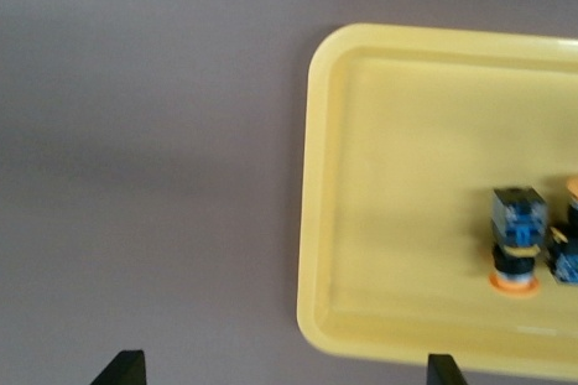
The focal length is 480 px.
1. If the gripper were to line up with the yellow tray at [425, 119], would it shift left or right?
right
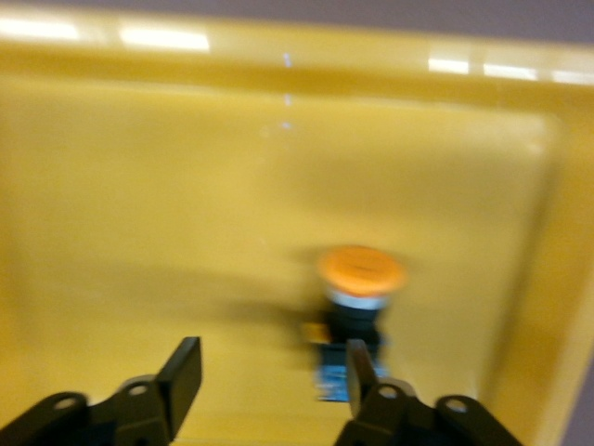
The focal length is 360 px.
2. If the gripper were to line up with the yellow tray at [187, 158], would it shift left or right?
left
